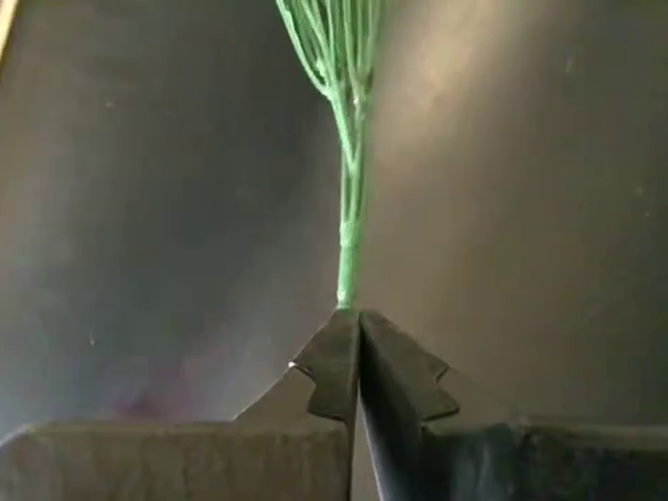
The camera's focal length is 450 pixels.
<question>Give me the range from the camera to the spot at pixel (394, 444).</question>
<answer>2.9 inches</answer>
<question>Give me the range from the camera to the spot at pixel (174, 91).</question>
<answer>10.1 inches</answer>
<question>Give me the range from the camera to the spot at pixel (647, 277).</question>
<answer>11.3 inches</answer>
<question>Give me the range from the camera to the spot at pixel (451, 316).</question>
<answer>11.4 inches</answer>
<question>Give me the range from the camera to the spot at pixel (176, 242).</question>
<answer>10.9 inches</answer>
